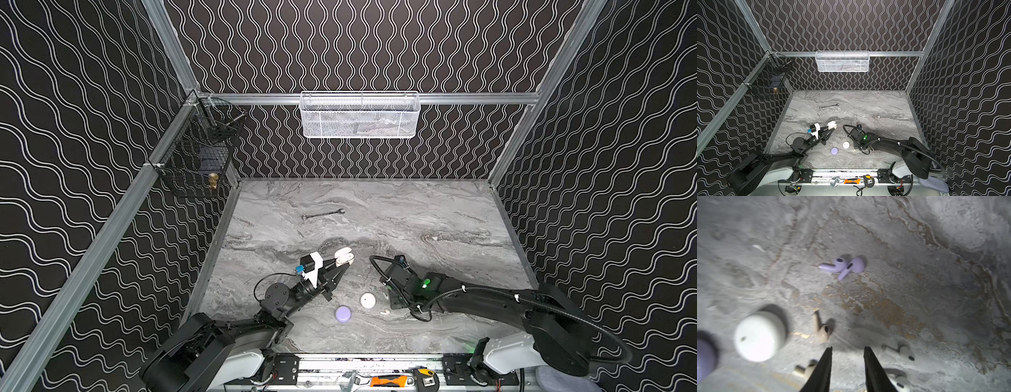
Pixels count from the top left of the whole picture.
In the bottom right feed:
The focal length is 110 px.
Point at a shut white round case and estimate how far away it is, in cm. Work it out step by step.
Location: (759, 336)
Edges: (743, 319), (777, 351)
Span in the image = √((777 − 743)² + (351 − 319)²) = 47 px
True span ≈ 4.6 cm
Depth = focal length × true span ÷ span in the image = 110 × 4.6 ÷ 47 = 10.8 cm
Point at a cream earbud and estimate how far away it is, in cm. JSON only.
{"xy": [821, 330], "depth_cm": 12.9}
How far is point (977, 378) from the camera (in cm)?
12.6
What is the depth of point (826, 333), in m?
0.129
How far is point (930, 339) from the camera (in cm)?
12.7
